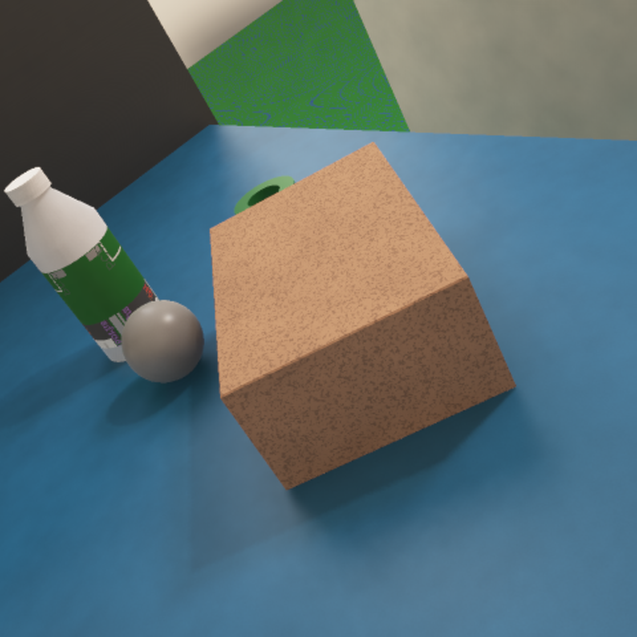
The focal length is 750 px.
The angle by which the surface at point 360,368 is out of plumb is 0°.
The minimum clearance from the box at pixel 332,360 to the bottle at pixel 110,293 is 8.3 centimeters.
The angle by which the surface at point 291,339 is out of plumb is 90°.
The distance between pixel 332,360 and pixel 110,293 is 25.7 centimeters.
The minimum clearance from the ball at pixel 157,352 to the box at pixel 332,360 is 3.4 centimeters.
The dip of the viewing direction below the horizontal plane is 31°.
